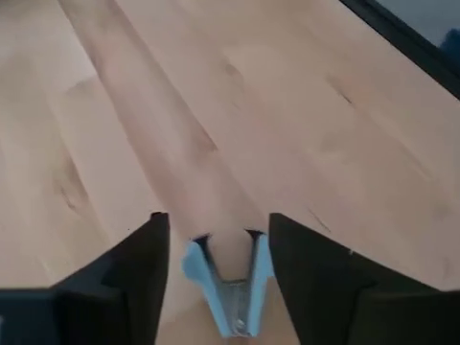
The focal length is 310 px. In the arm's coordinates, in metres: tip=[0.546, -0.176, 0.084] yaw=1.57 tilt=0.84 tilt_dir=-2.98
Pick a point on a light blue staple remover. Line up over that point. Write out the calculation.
Light blue staple remover: pixel (234, 296)
Where the gripper would land: (235, 270)
Error right in the image ≈ -0.001 m
Error up in the image ≈ -0.015 m
Image right, in the arm's axes = (cos(yaw), sin(yaw)) = (cos(1.57), sin(1.57)) = (0.001, 1.000)
Image up, in the arm's axes = (-sin(yaw), cos(yaw)) = (-1.000, 0.001)
Move = error right × image right + error up × image up = -0.001 × (0.001, 1.000) + (-0.015) × (-1.000, 0.001) = (0.015, -0.001) m
New position = tip + move = (0.546, -0.176) + (0.015, -0.001) = (0.561, -0.177) m
Length of the move = √(0.015² + (-0.001)²) = 0.015 m
Lined up before moving (within 0.02 m)? 0.015 < 0.02, so yes
